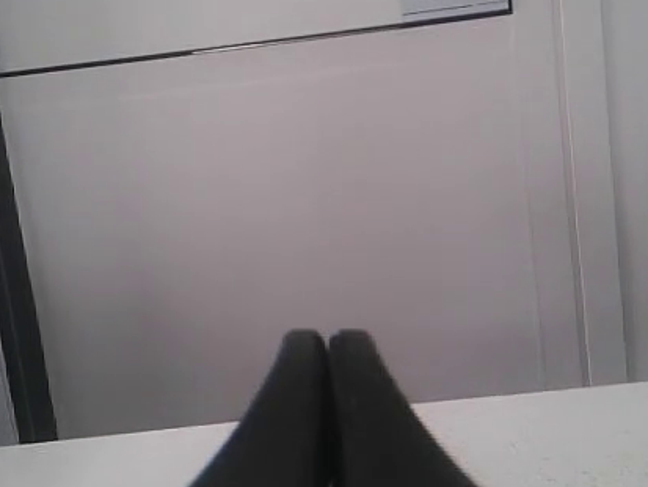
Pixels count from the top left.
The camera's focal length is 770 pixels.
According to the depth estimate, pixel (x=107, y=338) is one hundred seventeen centimetres from the camera.
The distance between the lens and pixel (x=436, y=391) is one hundred twenty centimetres.
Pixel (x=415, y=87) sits one hundred ten centimetres from the camera.
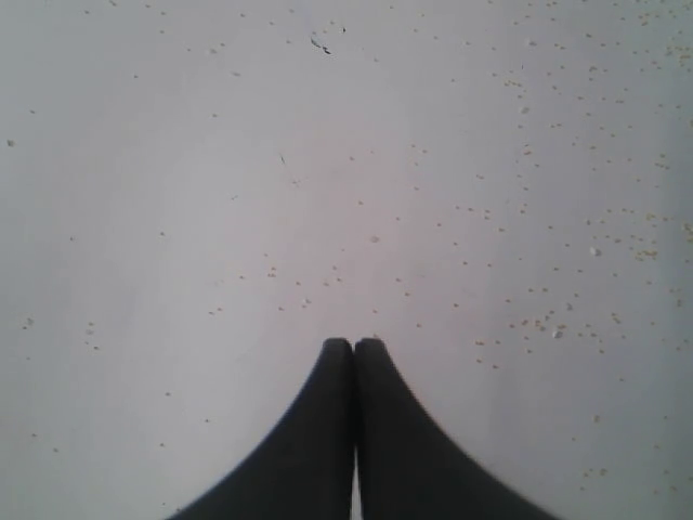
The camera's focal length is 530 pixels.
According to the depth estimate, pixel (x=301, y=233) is thirty centimetres from the camera.
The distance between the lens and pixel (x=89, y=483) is thirty centimetres.
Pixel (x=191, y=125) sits thirty-one centimetres from the camera.
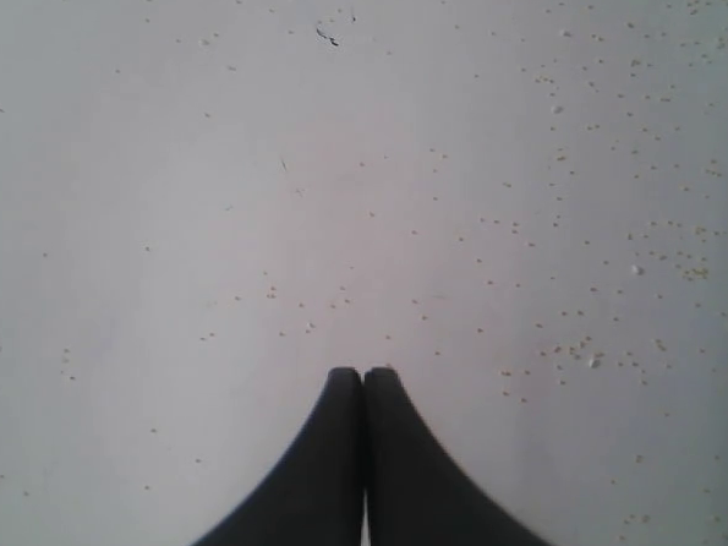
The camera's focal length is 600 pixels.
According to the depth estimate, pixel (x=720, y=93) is thirty centimetres from the camera.
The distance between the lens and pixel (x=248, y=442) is thirty centimetres.
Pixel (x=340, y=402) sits ten centimetres from the camera.
